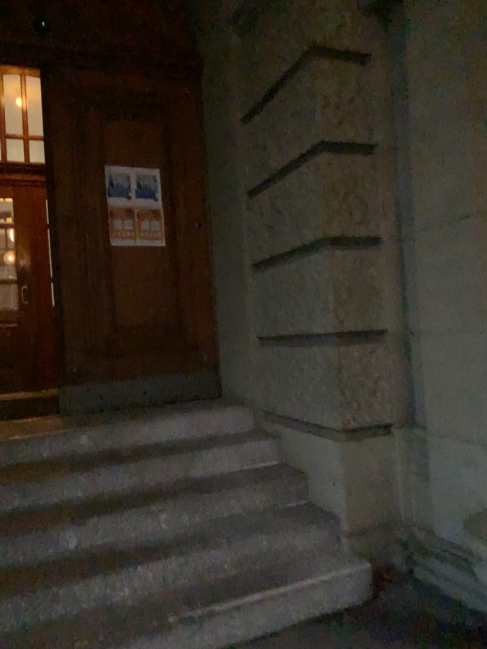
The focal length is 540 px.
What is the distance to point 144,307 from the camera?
13.6ft

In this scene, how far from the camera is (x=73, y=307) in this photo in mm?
3928

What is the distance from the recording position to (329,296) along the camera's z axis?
2.85m

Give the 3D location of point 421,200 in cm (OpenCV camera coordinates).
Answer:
(88, -58, 264)

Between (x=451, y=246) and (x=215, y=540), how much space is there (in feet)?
5.96

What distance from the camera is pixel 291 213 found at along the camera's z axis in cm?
315

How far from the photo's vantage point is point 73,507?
2770mm

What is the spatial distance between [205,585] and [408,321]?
1698 millimetres

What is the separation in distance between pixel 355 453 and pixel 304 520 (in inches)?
17.8

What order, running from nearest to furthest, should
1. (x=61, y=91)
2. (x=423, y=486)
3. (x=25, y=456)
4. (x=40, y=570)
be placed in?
1. (x=40, y=570)
2. (x=423, y=486)
3. (x=25, y=456)
4. (x=61, y=91)

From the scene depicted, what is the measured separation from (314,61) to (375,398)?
189cm

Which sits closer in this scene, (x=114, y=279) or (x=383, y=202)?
(x=383, y=202)

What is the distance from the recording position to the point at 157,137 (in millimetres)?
4242

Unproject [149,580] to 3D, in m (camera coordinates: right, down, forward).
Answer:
(-0.42, 1.18, 2.42)

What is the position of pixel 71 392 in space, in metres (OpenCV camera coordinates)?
(-1.23, 0.54, 3.87)

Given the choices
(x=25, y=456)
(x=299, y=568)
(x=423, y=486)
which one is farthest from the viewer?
(x=25, y=456)

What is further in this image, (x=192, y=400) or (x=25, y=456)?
(x=192, y=400)

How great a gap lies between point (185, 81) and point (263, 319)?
2.16 metres

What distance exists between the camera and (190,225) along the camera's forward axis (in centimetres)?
429

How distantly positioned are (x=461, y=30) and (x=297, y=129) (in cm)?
97

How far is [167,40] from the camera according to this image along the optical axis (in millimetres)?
4250

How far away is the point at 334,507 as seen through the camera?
288 cm

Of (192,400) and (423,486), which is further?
(192,400)
